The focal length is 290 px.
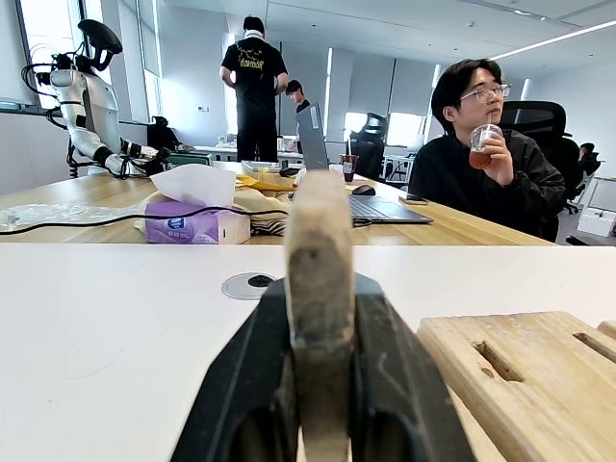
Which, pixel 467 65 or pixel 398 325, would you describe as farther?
pixel 467 65

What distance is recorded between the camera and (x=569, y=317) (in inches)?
7.31

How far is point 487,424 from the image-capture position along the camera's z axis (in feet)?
0.40

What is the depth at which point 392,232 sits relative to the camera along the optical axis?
1.488 ft

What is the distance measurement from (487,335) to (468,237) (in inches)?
13.88

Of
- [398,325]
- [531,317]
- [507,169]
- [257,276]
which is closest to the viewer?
[398,325]

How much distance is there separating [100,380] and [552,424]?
21.2 centimetres

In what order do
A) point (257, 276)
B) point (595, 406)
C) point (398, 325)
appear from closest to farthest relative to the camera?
point (398, 325), point (595, 406), point (257, 276)

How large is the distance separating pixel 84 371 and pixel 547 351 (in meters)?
0.25

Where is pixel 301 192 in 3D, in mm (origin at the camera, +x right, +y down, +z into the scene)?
(-3, -13, 60)

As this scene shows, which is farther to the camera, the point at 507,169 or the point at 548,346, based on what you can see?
the point at 507,169

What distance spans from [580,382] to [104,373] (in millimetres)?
242

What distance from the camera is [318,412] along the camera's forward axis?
0.07m

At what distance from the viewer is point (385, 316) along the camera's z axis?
68mm

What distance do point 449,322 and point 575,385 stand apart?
0.06 metres

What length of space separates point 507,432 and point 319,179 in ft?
0.40

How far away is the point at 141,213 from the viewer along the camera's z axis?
386mm

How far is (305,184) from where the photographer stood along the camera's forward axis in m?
0.07

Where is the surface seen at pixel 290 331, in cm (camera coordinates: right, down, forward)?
(-0.6, 1.6, 6.1)

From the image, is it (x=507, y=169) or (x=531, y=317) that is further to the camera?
(x=507, y=169)

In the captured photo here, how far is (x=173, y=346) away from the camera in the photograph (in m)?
0.18

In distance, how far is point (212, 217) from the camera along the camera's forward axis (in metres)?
0.37

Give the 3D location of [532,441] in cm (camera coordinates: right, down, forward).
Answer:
(7.9, 6.9, 10.6)
